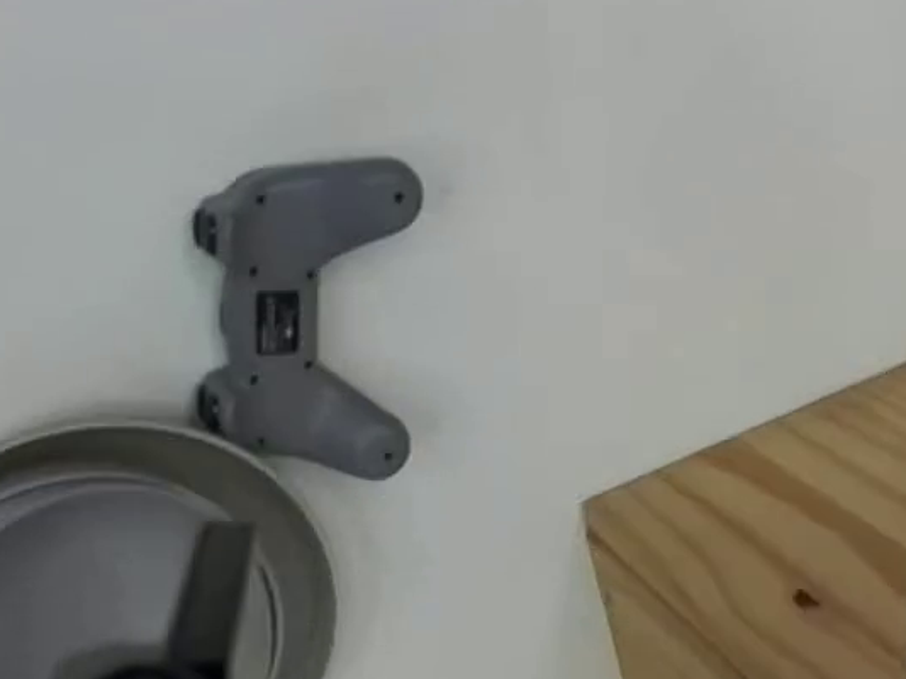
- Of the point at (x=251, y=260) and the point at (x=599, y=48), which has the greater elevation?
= point at (x=251, y=260)
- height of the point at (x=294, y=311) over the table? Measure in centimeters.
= 2.5
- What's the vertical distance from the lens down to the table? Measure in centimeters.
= 53.9
